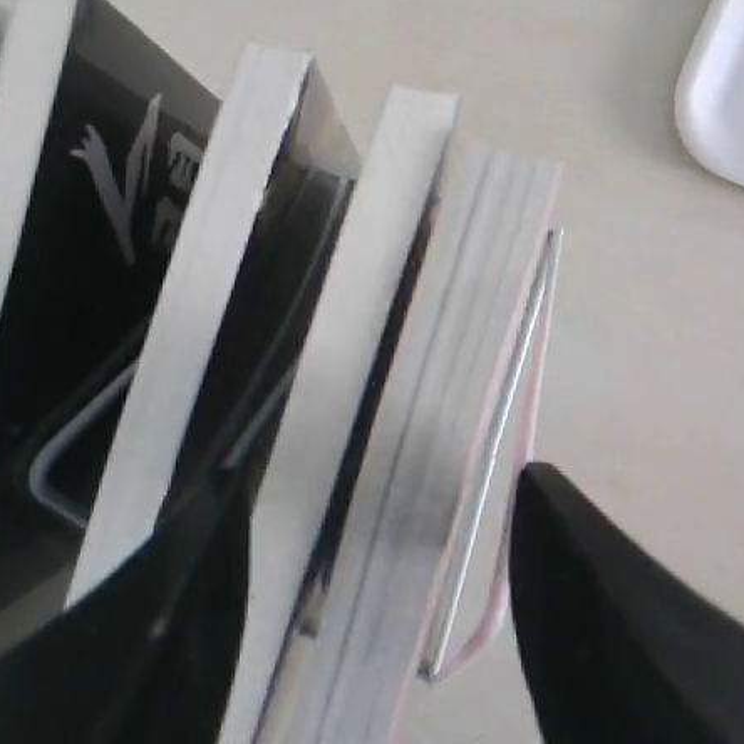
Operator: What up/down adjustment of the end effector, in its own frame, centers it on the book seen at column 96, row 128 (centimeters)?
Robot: Up by 4.9 cm
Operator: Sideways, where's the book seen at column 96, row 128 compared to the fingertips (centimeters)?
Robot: Left by 5.4 cm
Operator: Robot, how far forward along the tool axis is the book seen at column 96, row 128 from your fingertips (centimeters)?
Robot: 6.2 cm
